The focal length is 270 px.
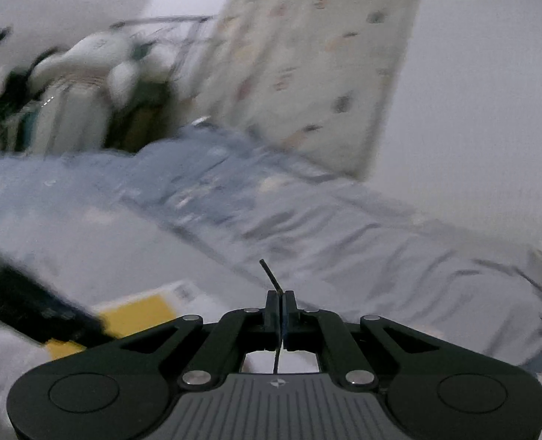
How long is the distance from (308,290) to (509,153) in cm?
119.8

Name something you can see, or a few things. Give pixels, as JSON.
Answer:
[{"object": "thin dark shoelace", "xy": [275, 281]}]

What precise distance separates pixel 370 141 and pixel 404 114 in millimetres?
220

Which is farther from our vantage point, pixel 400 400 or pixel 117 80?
pixel 117 80

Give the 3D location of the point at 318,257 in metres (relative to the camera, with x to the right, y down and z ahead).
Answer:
(0.129, 0.102, 0.739)

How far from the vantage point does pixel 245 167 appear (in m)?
1.03

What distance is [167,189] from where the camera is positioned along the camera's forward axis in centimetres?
88.4

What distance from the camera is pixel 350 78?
1.19 m

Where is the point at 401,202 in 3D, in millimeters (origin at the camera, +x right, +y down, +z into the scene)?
(544, -78, 1065)

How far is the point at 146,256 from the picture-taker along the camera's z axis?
50.4cm

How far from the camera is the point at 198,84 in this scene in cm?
149.8

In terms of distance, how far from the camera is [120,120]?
4.225 feet

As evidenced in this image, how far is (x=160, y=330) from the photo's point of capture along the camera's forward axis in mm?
75

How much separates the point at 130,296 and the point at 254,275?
29.2 centimetres

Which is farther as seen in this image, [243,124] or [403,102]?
[243,124]

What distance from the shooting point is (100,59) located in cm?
106.1

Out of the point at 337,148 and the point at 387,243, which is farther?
the point at 337,148

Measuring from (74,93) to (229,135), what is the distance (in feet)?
2.77
